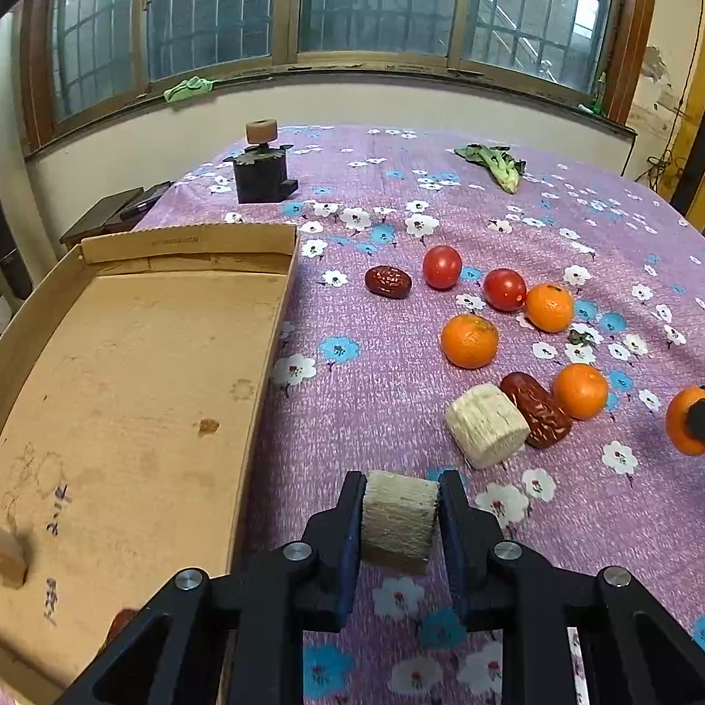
From the camera's view, the wooden knob is not on which side of the pale cut sugarcane chunk: right or left? Return JSON.
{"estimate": "right"}
A rope from the camera is just long enough to reach the wooden knob. Would it reach the pale cut sugarcane chunk too? Return JSON.
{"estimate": "yes"}
In top-left-origin pixel coordinates, would checking whether the y of the wooden knob exceeds the y of the pale cut sugarcane chunk return true? Return JSON.
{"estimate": "no"}
Would the cardboard tray at (x=124, y=379) be on the right or left hand side of a person facing the camera head-on? Return JSON.
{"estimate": "right"}
Of the two ends of the x-interval covering the pale cut sugarcane chunk and the wooden knob, which, right or left, is set by the pale cut sugarcane chunk? Return JSON.
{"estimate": "right"}
